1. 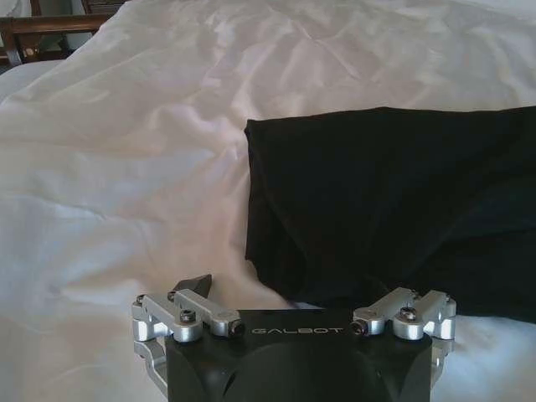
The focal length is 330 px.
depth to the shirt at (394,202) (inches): 9.7
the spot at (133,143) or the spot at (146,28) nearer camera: spot at (133,143)
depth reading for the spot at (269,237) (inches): 9.1
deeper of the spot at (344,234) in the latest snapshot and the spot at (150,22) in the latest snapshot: spot at (150,22) in the latest snapshot
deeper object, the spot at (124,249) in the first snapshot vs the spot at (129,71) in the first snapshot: spot at (129,71) in the first snapshot
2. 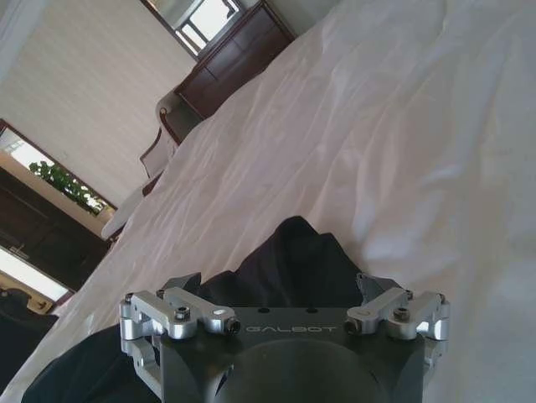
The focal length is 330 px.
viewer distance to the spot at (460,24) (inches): 16.6
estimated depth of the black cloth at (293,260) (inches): 12.0
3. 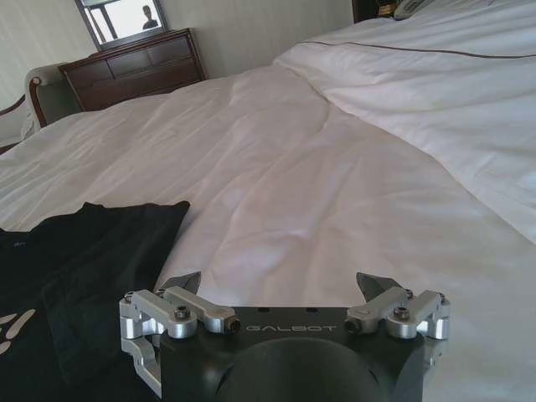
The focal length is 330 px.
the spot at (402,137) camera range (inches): 17.8
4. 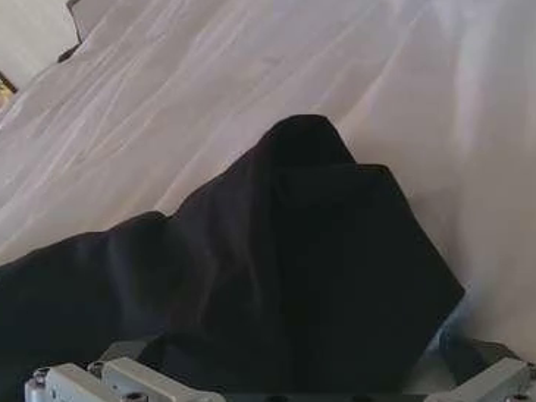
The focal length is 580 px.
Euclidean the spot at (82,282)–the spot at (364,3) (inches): 10.8
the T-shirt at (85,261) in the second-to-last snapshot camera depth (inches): 16.1
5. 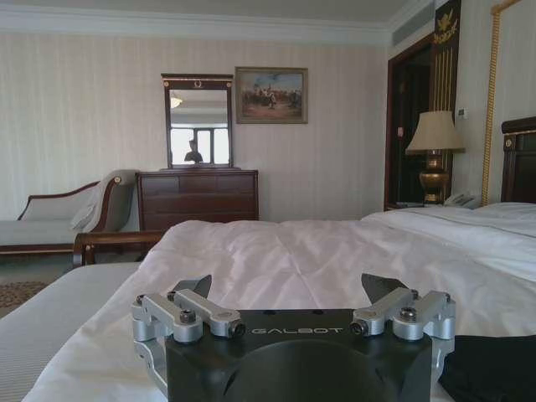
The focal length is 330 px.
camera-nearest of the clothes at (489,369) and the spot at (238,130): clothes at (489,369)
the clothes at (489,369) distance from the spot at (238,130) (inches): 135.3
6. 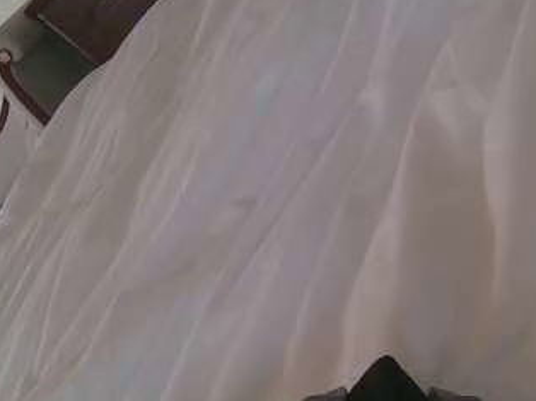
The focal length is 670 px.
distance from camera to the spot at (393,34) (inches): 16.1
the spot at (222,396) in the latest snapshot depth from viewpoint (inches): 11.7
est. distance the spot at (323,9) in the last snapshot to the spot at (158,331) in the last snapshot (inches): 11.4
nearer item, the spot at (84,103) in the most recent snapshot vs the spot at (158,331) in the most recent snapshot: spot at (158,331) in the most recent snapshot
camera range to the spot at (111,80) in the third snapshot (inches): 112.6
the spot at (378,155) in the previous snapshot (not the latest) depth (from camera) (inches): 154.9
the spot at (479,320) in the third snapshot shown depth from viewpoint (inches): 8.6
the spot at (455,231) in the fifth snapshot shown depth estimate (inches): 50.1
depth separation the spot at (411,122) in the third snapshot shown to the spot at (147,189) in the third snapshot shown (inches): 4.9
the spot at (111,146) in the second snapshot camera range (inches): 161.3
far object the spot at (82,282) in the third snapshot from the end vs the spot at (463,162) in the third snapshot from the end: spot at (82,282) in the third snapshot from the end
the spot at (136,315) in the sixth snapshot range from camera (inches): 17.0
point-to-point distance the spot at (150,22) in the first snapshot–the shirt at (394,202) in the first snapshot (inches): 38.3
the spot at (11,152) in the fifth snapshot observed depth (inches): 132.8
